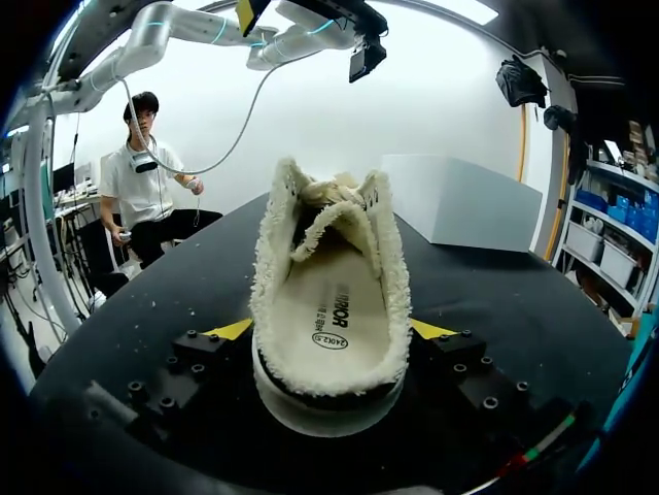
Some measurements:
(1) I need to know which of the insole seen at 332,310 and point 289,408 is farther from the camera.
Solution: the insole seen at 332,310
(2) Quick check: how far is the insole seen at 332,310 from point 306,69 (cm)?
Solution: 149.3cm
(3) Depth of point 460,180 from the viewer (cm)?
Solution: 27.9cm
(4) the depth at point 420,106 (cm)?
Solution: 110.4cm
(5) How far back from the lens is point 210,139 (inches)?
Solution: 47.8in
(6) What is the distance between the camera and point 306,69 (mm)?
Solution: 1045mm
